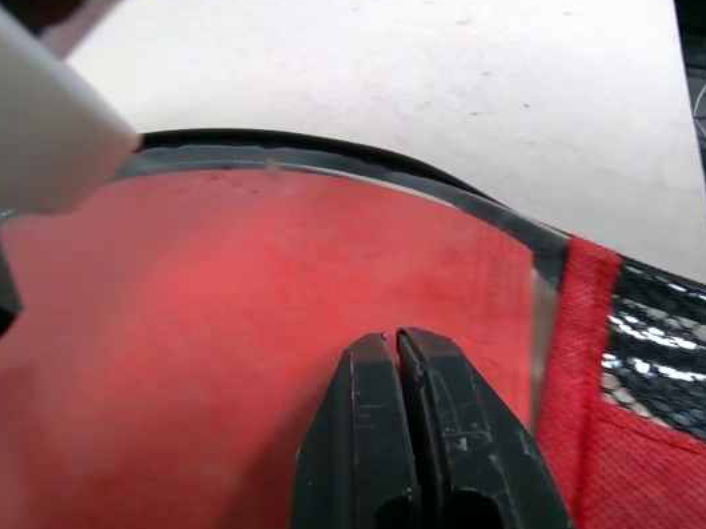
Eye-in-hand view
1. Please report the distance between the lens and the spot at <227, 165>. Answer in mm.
154
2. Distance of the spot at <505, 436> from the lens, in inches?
2.6
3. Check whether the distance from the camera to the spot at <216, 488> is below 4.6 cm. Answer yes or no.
No.
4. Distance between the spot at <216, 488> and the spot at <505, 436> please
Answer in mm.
54
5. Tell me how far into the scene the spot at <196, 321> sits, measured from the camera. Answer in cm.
11.5
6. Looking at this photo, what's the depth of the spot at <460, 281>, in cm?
12.3
